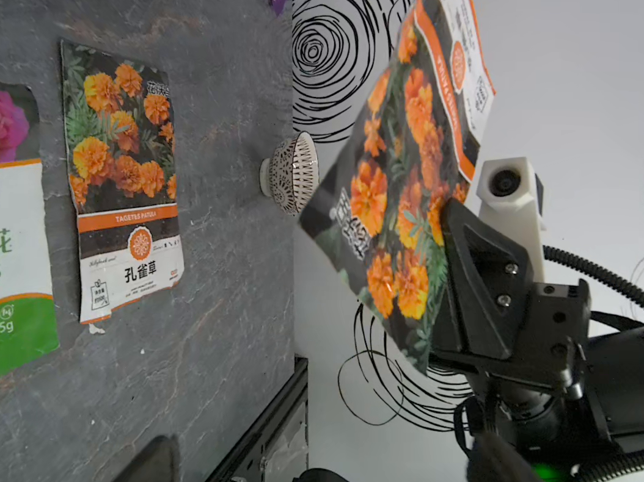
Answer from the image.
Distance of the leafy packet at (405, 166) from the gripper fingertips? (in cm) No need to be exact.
It measures 10 cm.
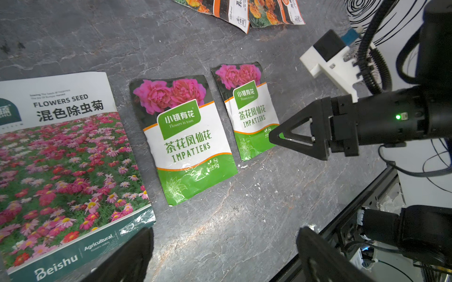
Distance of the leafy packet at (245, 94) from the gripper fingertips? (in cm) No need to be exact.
It measures 21 cm.
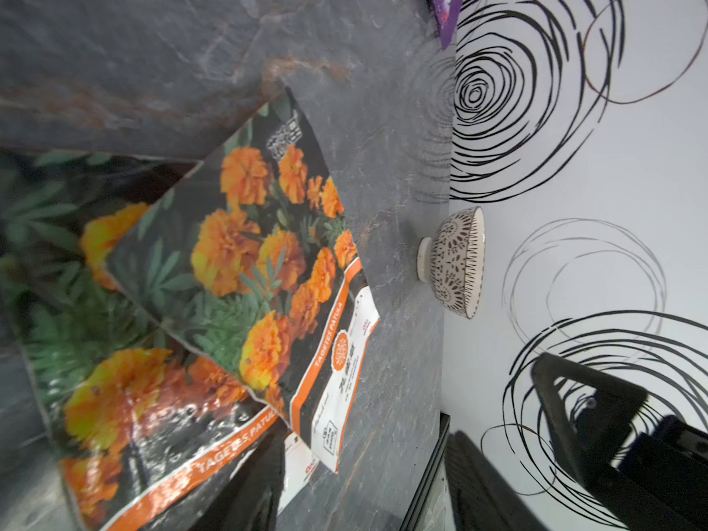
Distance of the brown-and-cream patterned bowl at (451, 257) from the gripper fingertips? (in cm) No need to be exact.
It measures 21 cm.
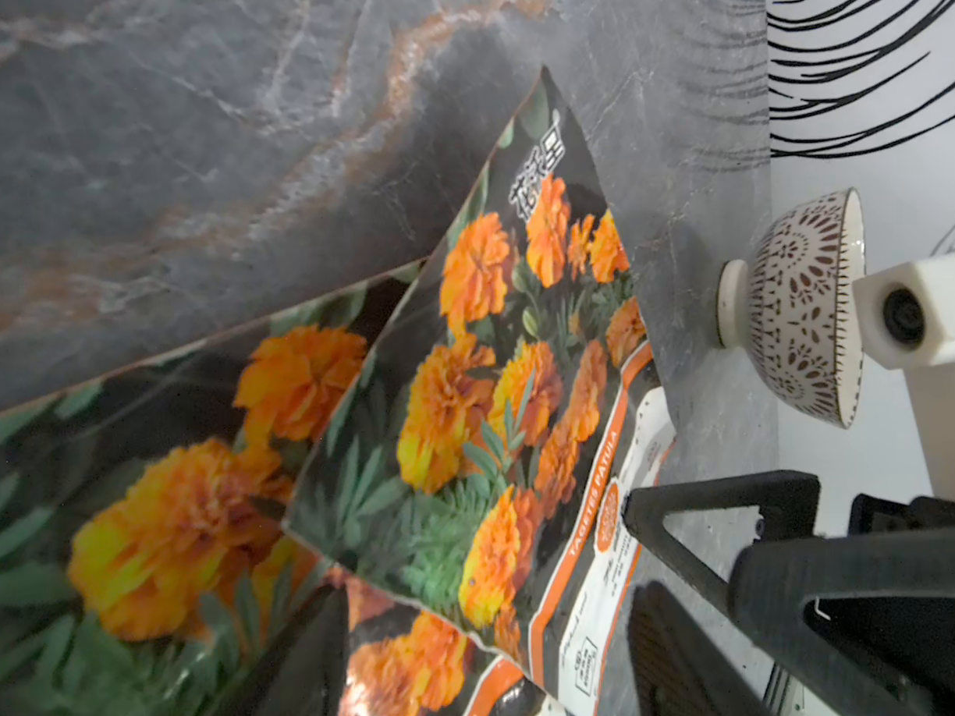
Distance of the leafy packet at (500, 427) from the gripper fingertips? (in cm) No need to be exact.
It measures 3 cm.
